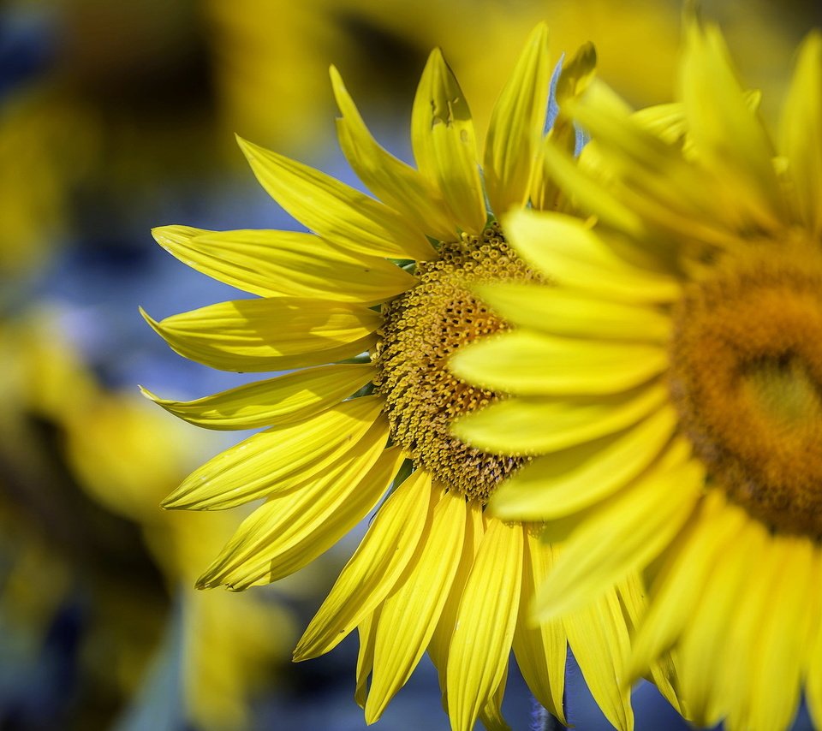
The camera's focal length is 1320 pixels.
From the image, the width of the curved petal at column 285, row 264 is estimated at nineteen millimetres.
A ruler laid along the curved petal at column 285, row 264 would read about seventy-seven millimetres.
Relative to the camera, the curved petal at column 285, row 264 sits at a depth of three hundred ninety millimetres.
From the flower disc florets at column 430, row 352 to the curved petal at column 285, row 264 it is fifty-six millimetres.
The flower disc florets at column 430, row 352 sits four hundred fifteen millimetres from the camera.
